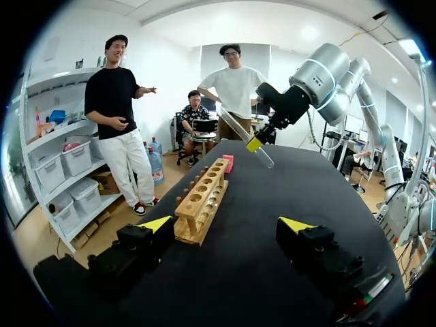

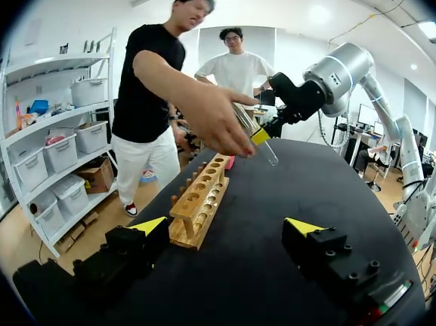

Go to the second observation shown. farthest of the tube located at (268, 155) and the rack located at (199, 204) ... the tube
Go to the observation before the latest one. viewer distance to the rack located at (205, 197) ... 10.0 inches
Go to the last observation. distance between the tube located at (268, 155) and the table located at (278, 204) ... 4.9 inches
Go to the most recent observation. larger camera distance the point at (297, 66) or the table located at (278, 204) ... the point at (297, 66)
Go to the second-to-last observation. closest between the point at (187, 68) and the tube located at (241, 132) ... the tube located at (241, 132)
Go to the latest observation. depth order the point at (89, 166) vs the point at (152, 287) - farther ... the point at (89, 166)
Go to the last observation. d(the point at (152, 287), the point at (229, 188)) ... 12.4 inches
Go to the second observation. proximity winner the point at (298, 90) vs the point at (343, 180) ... the point at (298, 90)
